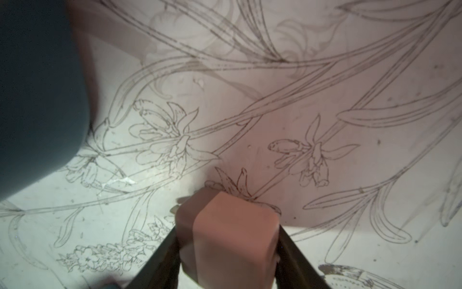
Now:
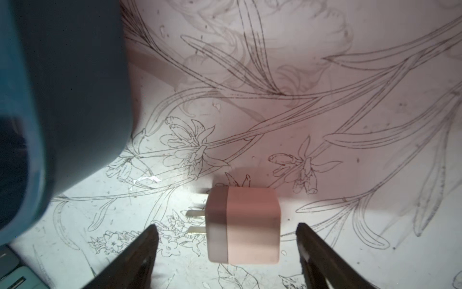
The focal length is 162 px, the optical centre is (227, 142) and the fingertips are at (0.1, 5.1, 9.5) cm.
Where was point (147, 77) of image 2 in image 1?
[102, 47]
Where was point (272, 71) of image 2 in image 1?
[270, 30]
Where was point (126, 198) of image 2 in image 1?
[95, 206]
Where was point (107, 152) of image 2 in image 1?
[58, 151]
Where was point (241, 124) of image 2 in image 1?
[232, 105]
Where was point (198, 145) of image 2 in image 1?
[179, 136]
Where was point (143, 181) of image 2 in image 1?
[114, 185]
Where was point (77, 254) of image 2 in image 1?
[46, 274]
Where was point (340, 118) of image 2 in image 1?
[359, 89]
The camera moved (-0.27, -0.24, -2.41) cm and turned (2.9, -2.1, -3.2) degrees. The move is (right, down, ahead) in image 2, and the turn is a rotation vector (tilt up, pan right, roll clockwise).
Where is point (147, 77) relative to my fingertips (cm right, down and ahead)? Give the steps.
In image 1: (102, 47)
Lens distortion: small
Without the rotation = (102, 47) rotated by (-2.9, 2.1, 3.2) degrees = (119, 54)
Shift in x = 119 − 147 = -28 px
Pixels from centre = 119 − 227 = -108 px
Depth = (focal length × move right − pixels from centre × move ahead) ÷ shift = (162 × (-0.27) − (-108) × (-2.41)) ÷ (-28) = (-43.74 − 260.28) ÷ (-28) = -304.02 ÷ (-28) = 10.9 cm
Right of the camera ≈ -5.4 cm
Down from the camera ≈ -4.0 cm
Offset = (right, down, depth) − fingertips = (-5.4, -4.0, 10.9) − (0.1, 5.1, 9.5) = (-5.5, -9.1, 1.4) cm
Would the fingertips close on that exact spot? no
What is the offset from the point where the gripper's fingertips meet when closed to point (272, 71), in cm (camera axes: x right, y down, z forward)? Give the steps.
In image 1: (270, 30)
Lens distortion: small
Without the rotation = (270, 30) rotated by (-2.9, 2.1, 3.2) degrees = (281, 43)
Shift in y = 43 − 71 = -28 px
Pixels from centre = 43 − 142 = -99 px
Depth = (focal length × move down − pixels from centre × move ahead) ÷ shift = (162 × (-0.24) − (-99) × (-2.41)) ÷ (-28) = (-38.88 − 238.59) ÷ (-28) = -277.47 ÷ (-28) = 9.9 cm
Right of the camera ≈ 2.7 cm
Down from the camera ≈ -4.0 cm
Offset = (right, down, depth) − fingertips = (2.7, -4.0, 9.9) − (0.1, 5.1, 9.5) = (2.6, -9.1, 0.4) cm
Would the fingertips close on that exact spot? no
